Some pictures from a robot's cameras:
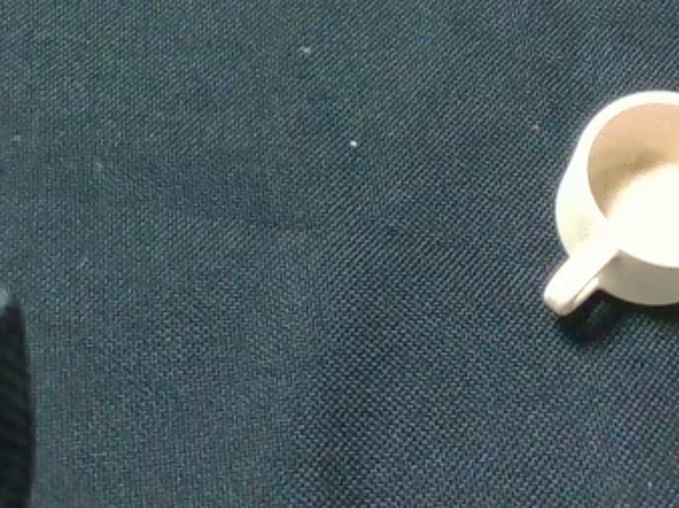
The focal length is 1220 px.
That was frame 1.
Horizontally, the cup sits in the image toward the right.
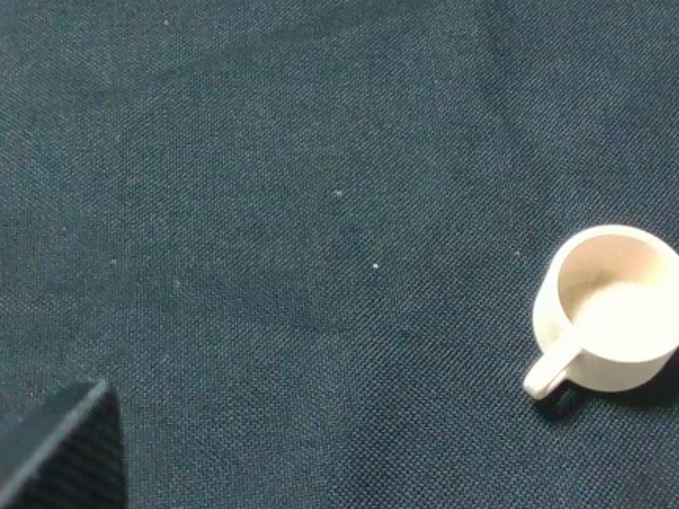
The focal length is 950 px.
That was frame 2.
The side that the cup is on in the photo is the right.
